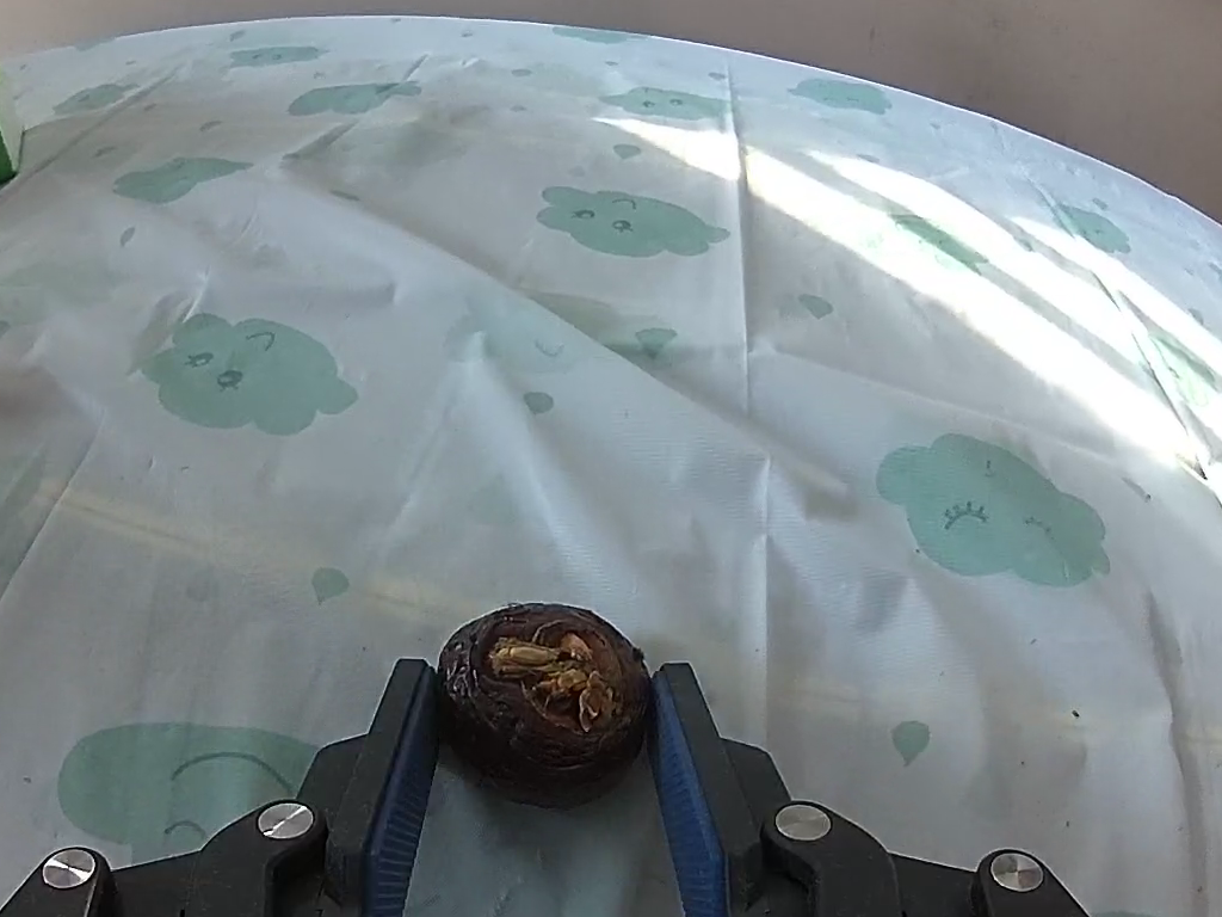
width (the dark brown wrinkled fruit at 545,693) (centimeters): 3.3
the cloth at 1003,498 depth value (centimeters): 16.1
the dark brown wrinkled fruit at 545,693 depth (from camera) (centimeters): 10.8
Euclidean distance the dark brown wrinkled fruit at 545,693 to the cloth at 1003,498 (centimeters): 13.2
